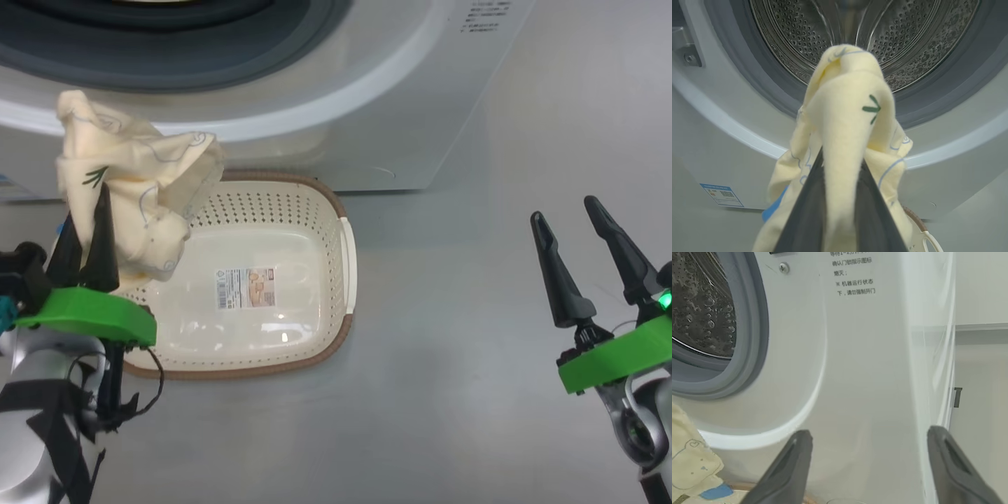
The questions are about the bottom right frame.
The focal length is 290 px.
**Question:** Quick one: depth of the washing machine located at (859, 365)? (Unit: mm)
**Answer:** 247 mm

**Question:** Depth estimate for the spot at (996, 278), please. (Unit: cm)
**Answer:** 68.1 cm

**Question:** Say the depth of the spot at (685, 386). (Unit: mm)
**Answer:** 407 mm

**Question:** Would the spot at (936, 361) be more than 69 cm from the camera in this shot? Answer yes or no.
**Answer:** no

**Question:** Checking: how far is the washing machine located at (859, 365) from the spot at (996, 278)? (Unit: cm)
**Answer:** 61.1 cm

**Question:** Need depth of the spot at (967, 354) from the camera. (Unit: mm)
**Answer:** 840 mm

